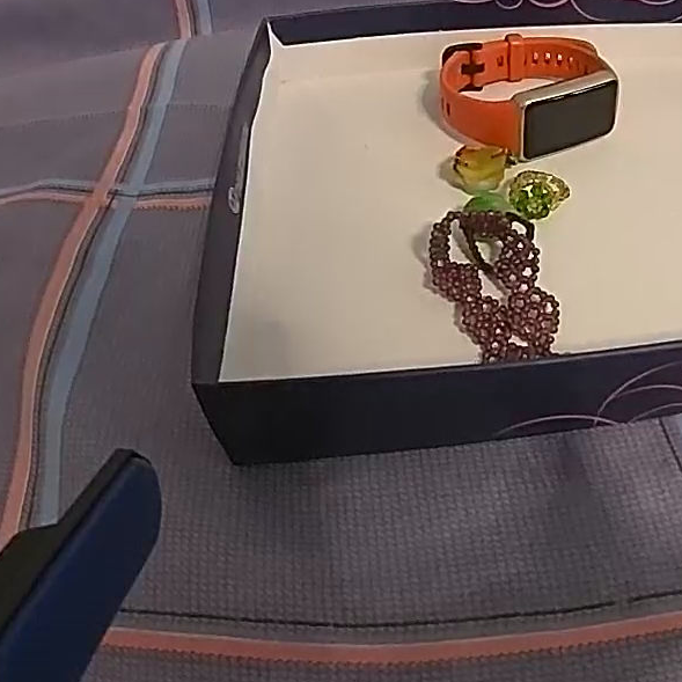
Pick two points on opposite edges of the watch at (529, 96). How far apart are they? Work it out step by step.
Real span ≈ 6.3 cm
Edges: (440, 96), (617, 96)
Span in pixels = 617 − 440 = 177 px
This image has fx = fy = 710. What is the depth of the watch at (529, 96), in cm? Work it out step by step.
Distance = focal length × real span / span in pixels = 710 × 6.3 / 177 = 25.3 cm
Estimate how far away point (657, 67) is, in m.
0.294
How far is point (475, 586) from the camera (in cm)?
13.9
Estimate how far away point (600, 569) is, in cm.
14.1
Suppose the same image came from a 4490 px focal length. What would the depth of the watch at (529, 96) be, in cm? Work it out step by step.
Distance = focal length × real span / span in pixels = 4490 × 6.3 / 177 = 159.8 cm
